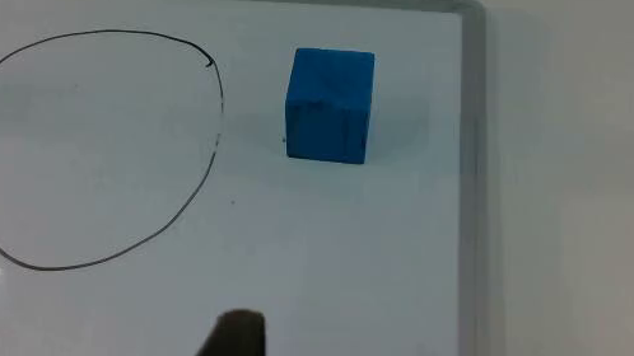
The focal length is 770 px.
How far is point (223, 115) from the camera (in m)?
0.511
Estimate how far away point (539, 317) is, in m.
0.409
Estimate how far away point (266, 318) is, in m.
0.410
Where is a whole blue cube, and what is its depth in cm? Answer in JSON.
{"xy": [329, 101], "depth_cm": 44.3}
